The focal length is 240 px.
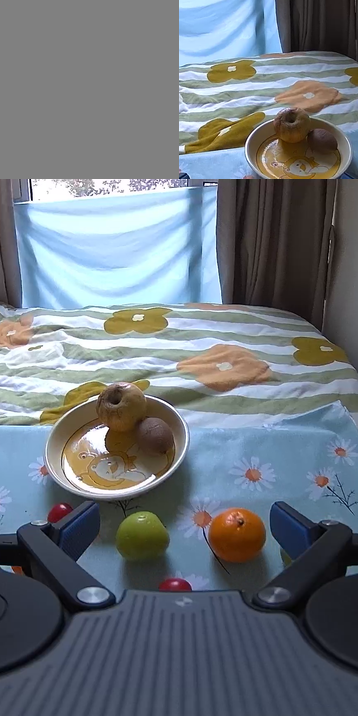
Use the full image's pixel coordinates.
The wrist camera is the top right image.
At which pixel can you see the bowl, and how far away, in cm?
(346, 152), 40.6 cm

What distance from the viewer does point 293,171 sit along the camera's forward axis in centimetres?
39.6

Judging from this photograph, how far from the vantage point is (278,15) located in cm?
155.5

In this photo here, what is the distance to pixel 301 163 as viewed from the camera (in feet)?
1.36

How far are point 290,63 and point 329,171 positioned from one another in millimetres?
956

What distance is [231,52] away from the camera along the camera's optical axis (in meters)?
1.69

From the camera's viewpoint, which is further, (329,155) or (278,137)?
(278,137)

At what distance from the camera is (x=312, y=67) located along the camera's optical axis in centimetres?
128.2

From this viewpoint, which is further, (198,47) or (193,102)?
(198,47)

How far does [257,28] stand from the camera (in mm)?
1677

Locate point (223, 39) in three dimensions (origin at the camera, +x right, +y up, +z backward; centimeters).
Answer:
(-31.6, 36.2, -164.2)

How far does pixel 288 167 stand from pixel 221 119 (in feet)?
1.72

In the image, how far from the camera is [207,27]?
1585 millimetres

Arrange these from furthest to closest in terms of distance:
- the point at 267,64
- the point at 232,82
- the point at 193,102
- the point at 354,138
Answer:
the point at 267,64 → the point at 232,82 → the point at 193,102 → the point at 354,138

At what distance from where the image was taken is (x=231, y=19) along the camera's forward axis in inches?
63.18

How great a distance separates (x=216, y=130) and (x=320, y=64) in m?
0.73

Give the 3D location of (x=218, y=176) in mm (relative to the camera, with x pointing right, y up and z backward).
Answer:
(-91, -156, -399)

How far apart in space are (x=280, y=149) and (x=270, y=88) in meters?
0.64
